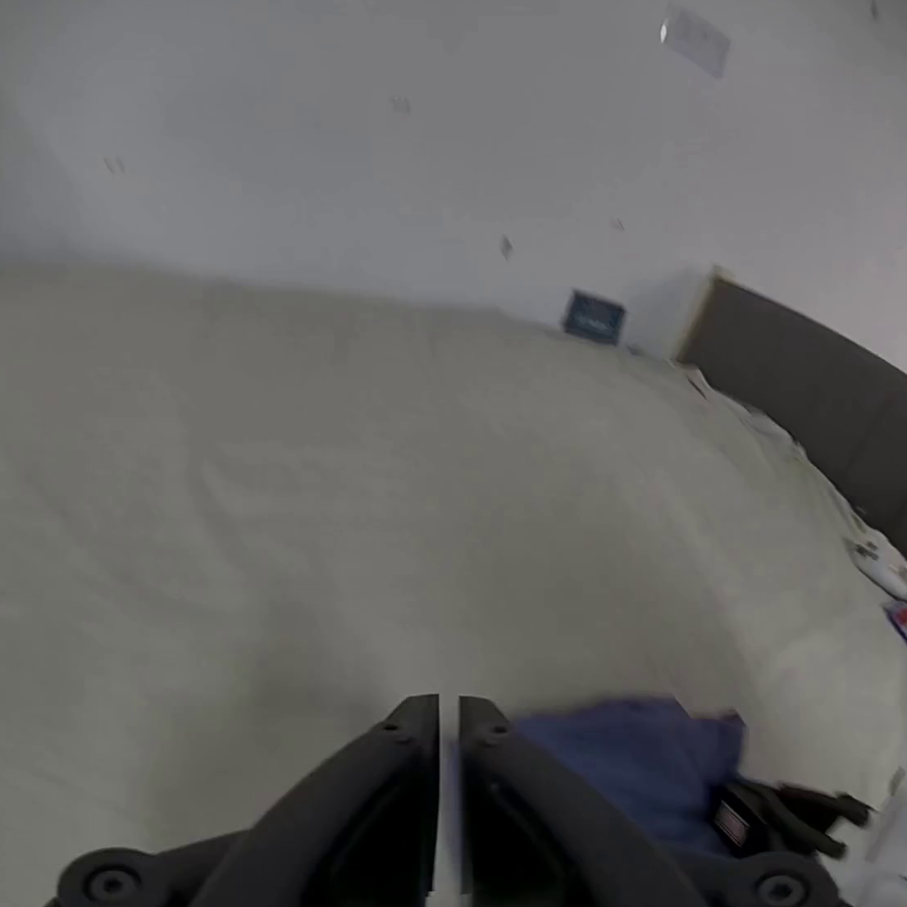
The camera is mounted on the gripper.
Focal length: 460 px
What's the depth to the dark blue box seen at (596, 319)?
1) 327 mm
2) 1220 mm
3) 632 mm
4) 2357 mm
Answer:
2)
